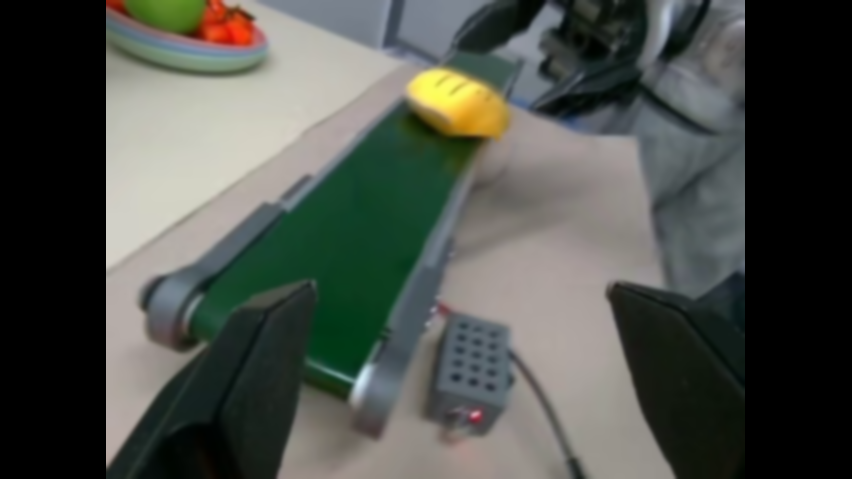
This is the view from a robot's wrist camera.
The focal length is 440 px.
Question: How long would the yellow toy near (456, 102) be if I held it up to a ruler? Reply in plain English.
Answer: From one end to the other, the yellow toy near (456, 102) is roughly 8.4cm.

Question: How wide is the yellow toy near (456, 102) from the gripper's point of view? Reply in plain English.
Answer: A grasp on the yellow toy near (456, 102) requires a jaw opening of about 4.7cm.

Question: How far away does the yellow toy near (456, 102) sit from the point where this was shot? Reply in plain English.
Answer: As far as I can tell, the yellow toy near (456, 102) is 31.9cm from the camera.

